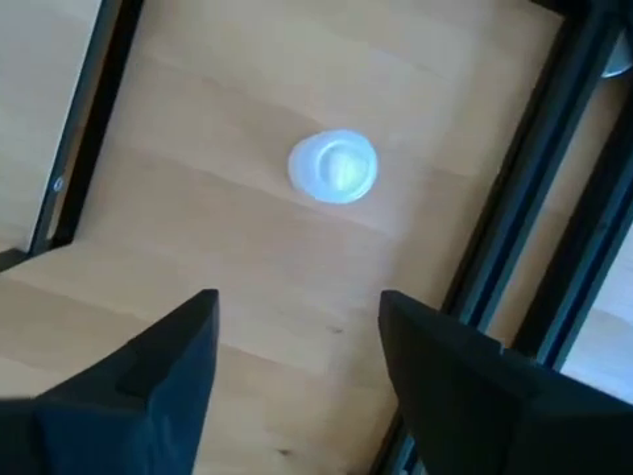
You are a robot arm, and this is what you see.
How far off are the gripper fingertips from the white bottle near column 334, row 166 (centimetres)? 9.3
